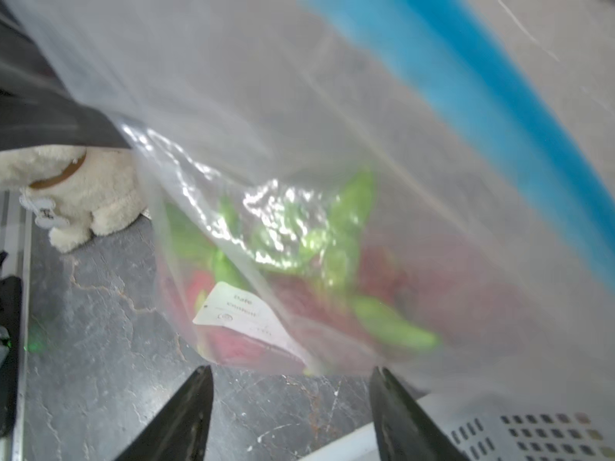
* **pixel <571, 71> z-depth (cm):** 32.4
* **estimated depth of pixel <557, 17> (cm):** 31.8
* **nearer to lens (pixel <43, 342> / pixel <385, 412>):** pixel <385, 412>
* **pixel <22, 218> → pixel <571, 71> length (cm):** 81.1
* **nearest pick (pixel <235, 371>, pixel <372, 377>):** pixel <372, 377>
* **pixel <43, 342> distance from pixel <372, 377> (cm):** 43.8
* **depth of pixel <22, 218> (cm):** 40.7
